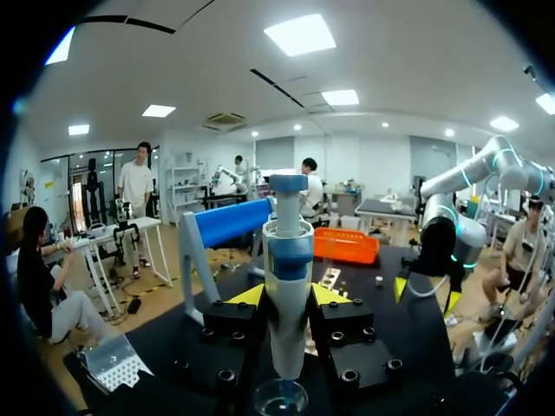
the pipette @ (x=289, y=286) further than 0.04 m from cam
Reply YES or NO.
Answer: YES
What is the depth value of point (x=179, y=178) in m?
Answer: 4.28 m
Range to point (x=178, y=273) in m?
Answer: 1.93 m
i need the depth for point (x=284, y=154)
I need it in m.
Answer: 6.08 m
I want to know how far point (x=204, y=281) is from the camera. I need it in m.
Answer: 0.29 m
What's the camera depth reading for point (x=252, y=138) in m?
Answer: 6.08 m
Estimate the distance from the camera to point (x=182, y=123). I need it in m.
Answer: 3.67 m
